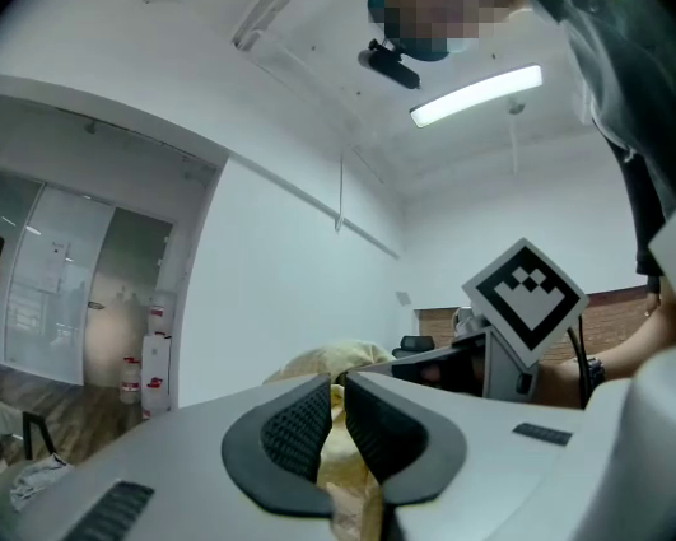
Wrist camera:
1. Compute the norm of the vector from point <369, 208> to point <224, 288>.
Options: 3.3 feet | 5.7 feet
5.7 feet
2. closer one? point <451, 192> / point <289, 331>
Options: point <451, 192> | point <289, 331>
point <289, 331>
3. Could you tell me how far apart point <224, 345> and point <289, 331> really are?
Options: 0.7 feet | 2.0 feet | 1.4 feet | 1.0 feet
1.4 feet
